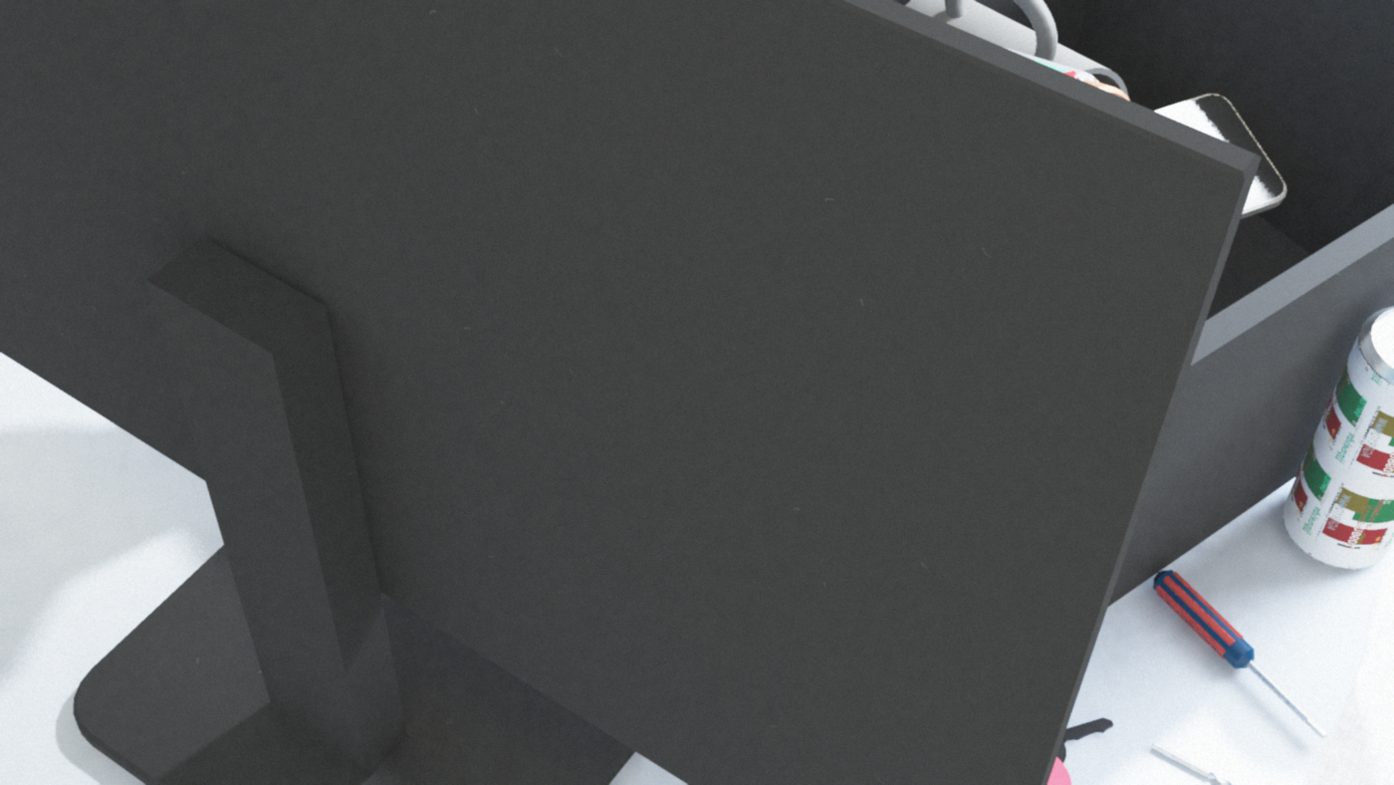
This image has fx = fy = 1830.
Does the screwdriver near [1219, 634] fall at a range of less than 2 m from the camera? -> yep
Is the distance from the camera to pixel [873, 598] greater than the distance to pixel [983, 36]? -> nope
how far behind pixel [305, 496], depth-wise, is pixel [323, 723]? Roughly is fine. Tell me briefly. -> 0.14 m more distance.
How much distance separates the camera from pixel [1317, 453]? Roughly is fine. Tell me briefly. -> Depth: 0.84 m.
